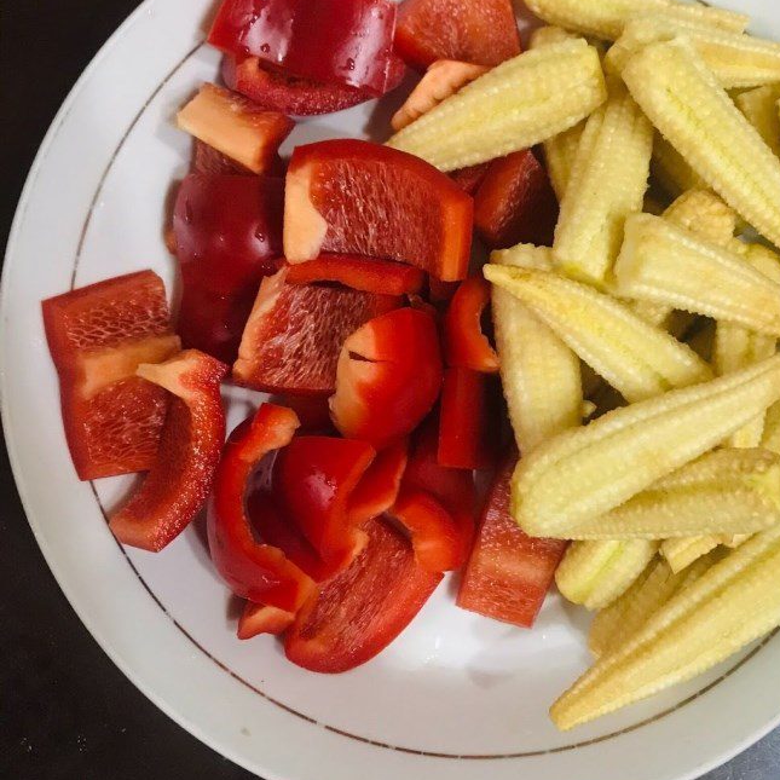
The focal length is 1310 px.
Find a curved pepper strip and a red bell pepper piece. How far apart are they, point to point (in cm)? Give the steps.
Curved pepper strip: pixel (235, 524), depth ≈ 28.5 cm
Red bell pepper piece: pixel (109, 370), depth ≈ 29.1 cm
Offset in the image plane ≈ 4.4 cm
Depth offset = 29.1 - 28.5 = 0.6 cm
Straight-line distance = √(offset in the image plane² + depth offset²) = √(4.4² + 0.6²) = 4.4 cm
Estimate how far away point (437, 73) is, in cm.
29.5
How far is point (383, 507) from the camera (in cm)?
29.2
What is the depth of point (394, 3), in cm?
29.9
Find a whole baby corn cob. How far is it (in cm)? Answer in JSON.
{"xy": [729, 606], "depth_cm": 28.1}
